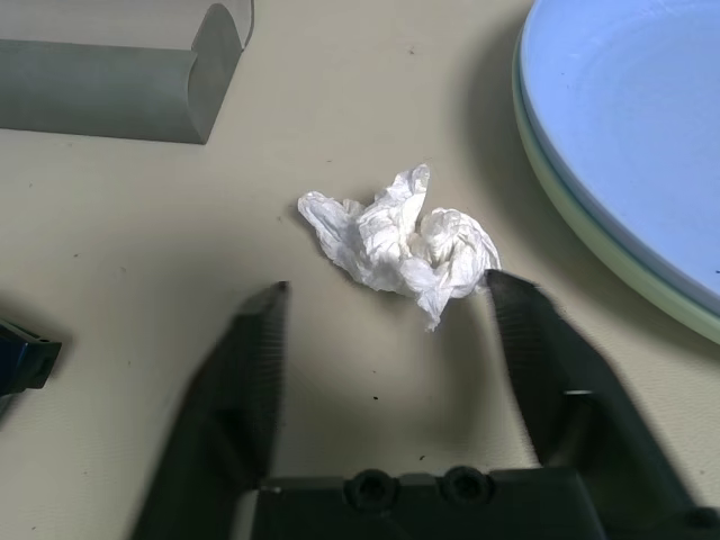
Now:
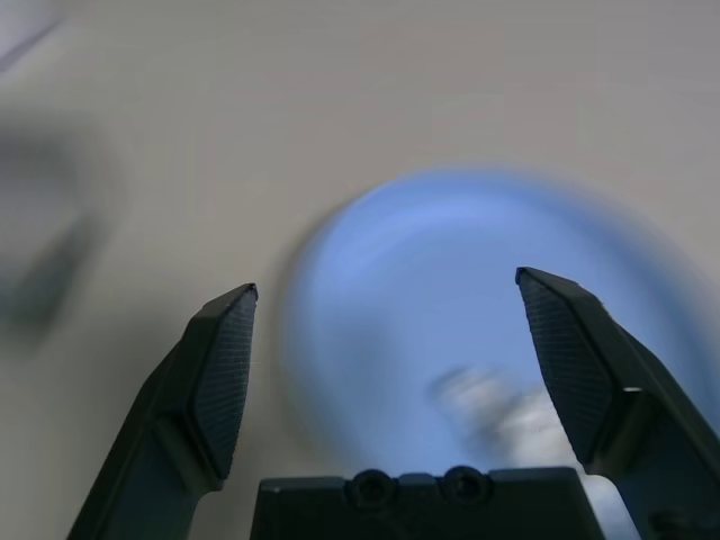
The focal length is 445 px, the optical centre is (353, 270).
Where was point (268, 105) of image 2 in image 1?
out of view
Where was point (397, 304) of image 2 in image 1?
[651, 93]
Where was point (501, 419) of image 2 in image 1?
out of view
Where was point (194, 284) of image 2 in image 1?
[381, 76]
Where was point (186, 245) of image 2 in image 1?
[366, 40]
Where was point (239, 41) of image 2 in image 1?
out of view
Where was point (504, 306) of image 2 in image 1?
out of view
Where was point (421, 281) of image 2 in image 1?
[682, 67]
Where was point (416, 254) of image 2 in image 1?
[673, 35]
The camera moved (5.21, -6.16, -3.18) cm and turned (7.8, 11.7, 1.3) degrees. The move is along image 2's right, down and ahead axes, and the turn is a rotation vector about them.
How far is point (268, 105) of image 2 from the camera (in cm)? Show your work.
Same point in image 1: out of view, so can't triangulate
Depth ≈ 32.0 cm
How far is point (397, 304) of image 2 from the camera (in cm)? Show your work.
Same point in image 1: (651, 93)
Lens distortion: small
Corrected for the turn = (651, 93) rotated by (-7.8, -11.7, -1.3) degrees = (522, 169)
Disparity in y = 169 − 304 = -135 px
Pixels from centre = 169 − 270 = -101 px
Depth = (focal length × move down − pixels from centre × move ahead) / disparity = (445 × (-6.16) − (-101) × (-3.18)) / (-135) = (-2741.2 − 321.18) / (-135) = -3062.38 / (-135) = 22.7 cm
